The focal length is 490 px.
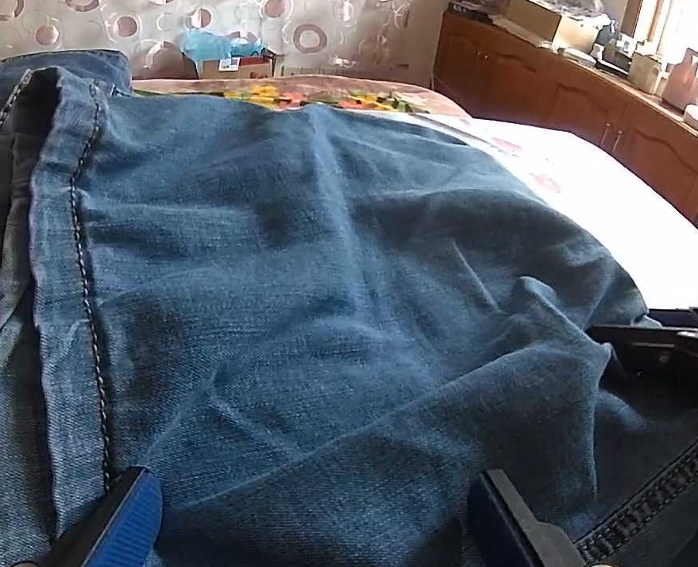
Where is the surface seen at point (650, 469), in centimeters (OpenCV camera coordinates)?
(9.5, 5.3, 12.3)

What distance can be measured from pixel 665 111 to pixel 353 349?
1.698m

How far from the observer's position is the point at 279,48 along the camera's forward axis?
2.017 metres

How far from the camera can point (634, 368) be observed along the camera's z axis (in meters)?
0.153

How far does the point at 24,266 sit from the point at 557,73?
1.961m

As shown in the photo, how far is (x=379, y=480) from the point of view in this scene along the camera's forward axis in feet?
0.347

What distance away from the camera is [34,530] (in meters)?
0.073

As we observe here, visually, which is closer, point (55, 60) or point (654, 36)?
point (55, 60)

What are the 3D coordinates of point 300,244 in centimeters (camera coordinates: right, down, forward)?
(-1.5, -1.2, 15.4)

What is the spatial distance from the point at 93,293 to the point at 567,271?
16.3cm

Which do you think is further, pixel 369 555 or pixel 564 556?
pixel 369 555

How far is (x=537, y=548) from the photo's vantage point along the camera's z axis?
2.92 inches

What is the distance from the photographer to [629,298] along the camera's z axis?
0.181 metres

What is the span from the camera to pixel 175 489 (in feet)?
0.314

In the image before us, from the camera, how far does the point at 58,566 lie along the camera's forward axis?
0.200 feet

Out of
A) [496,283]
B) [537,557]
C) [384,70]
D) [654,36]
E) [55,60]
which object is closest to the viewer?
[537,557]
